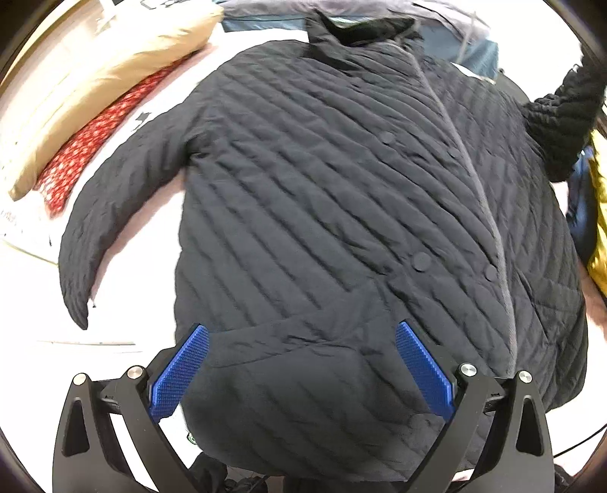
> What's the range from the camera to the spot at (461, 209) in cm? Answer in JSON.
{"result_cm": 17.2}
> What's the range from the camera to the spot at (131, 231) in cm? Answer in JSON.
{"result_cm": 23.9}
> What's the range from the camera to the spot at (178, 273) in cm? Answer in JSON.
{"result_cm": 19.4}
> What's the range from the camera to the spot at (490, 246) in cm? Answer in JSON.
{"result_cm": 16.1}
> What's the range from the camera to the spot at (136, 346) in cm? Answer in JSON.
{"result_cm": 20.3}
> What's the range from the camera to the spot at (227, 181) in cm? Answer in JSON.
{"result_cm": 20.7}
